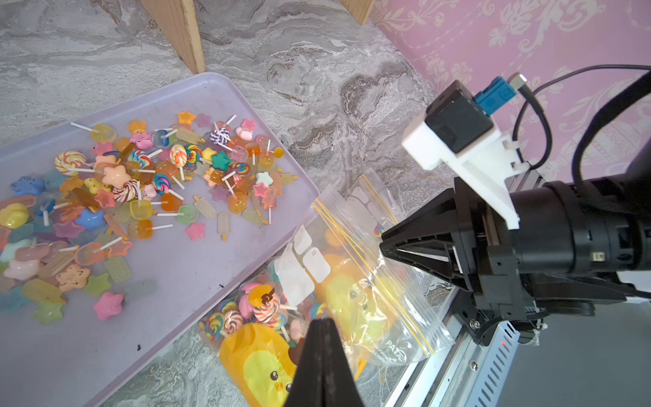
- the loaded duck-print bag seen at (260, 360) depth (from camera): 0.221 m
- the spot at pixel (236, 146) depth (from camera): 0.319 m
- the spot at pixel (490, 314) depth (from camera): 0.346 m
